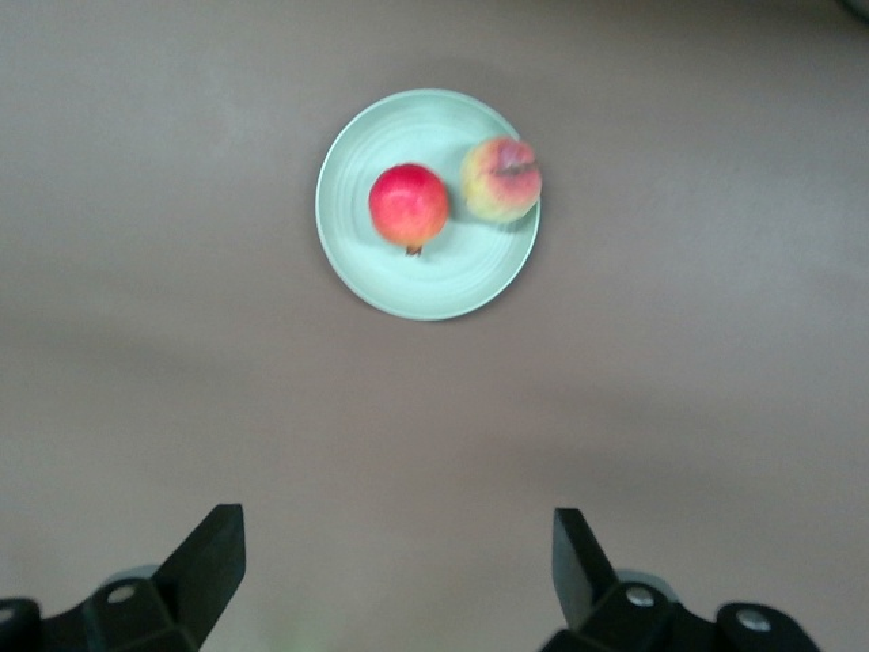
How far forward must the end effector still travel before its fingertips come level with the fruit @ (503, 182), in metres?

0.335 metres ahead.

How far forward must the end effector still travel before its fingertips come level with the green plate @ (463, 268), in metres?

0.409 metres ahead.

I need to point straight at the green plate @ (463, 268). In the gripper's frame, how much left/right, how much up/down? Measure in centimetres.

Aligning the claw with the green plate @ (463, 268) in gripper coordinates takes 4.2 centimetres to the right and 7.7 centimetres up.

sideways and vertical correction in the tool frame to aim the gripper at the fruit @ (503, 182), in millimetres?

Aligning the claw with the fruit @ (503, 182) in the gripper's frame takes 73 millimetres to the right and 155 millimetres up.

